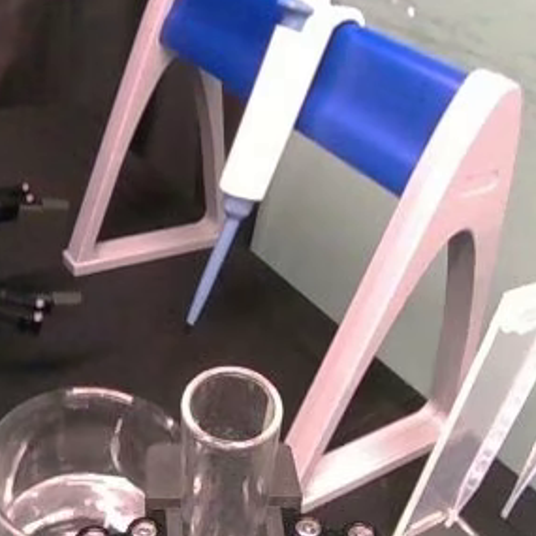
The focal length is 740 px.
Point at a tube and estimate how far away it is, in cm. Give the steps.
Pixel: (232, 412)
Endpoints: (185, 492), (269, 492)
Size in pixels = 269 - 185 = 84 px
Real size ≈ 1.6 cm
Depth = focal length × real size / size in pixels = 740 × 1.6 / 84 = 14.1 cm
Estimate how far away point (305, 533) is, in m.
0.139
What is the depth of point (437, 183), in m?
0.355
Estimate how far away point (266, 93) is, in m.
0.424
